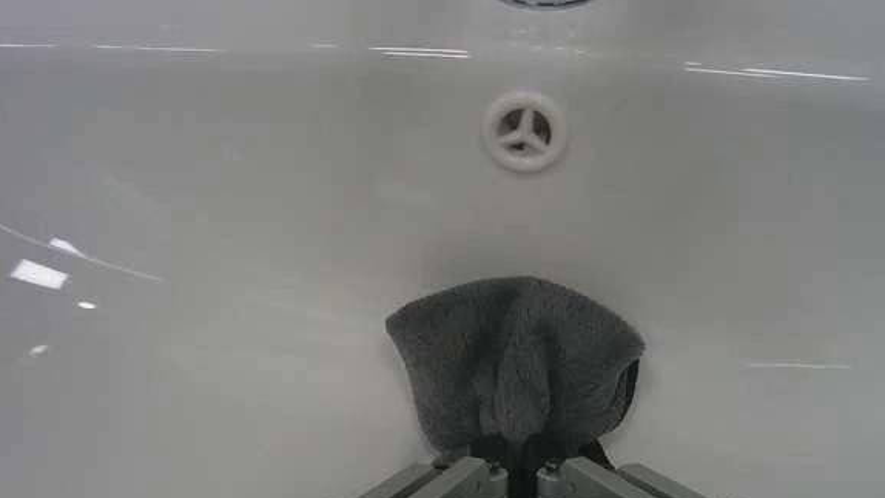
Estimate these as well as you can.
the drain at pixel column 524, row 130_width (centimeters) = 2.8
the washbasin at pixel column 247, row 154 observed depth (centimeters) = 21.8
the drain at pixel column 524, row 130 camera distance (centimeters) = 20.1
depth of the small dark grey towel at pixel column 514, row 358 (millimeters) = 189
